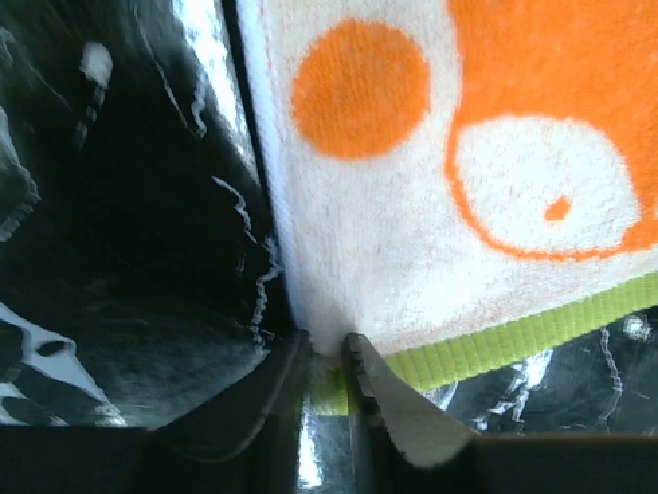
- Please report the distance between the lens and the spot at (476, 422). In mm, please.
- about 206 mm
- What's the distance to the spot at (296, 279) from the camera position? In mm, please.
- about 138 mm
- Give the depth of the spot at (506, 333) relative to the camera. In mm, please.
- about 176 mm
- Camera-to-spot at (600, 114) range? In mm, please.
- about 153 mm
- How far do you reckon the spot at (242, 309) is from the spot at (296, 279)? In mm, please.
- about 16 mm
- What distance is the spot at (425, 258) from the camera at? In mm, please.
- about 151 mm
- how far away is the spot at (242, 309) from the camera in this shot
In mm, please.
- about 139 mm
